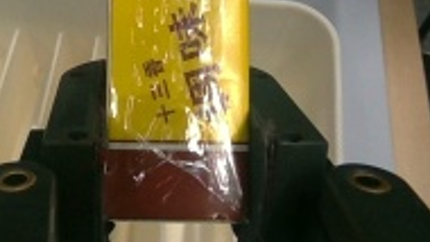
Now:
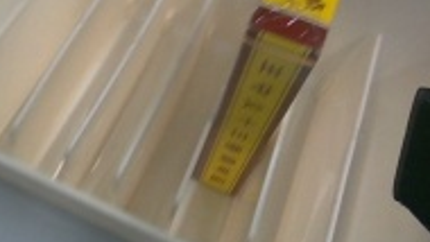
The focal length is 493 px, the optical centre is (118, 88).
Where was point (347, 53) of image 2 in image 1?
hidden
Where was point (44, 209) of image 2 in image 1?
out of view
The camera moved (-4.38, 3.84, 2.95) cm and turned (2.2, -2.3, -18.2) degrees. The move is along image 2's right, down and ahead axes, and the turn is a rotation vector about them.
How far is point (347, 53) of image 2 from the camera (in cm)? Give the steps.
Match in image 1: hidden, so can't triangulate
Depth by eye ≈ 25.1 cm
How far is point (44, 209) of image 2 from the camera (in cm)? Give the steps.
Match in image 1: out of view, so can't triangulate
Depth by eye ≈ 24.4 cm
